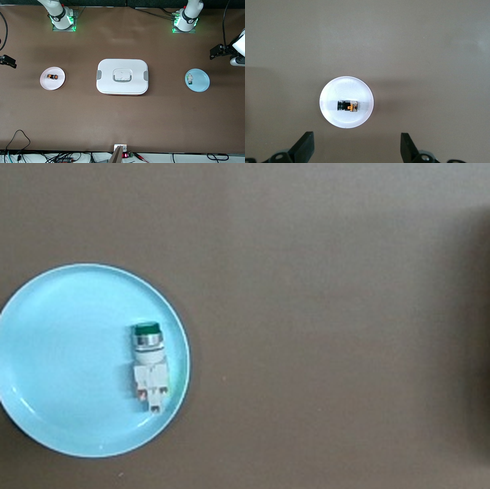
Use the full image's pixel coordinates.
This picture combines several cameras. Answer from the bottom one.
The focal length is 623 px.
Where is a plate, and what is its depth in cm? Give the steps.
Pixel: (53, 363)
Edge pixels: (90, 264), (90, 458)
Size in the image = 458 - 264 = 194 px
Actual size: about 18.3 cm
Depth = focal length * actual size / size in the image = 623 * 18.3 / 194 = 58.8 cm
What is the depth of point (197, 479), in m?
0.613
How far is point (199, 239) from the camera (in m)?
0.571
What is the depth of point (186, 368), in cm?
57.8
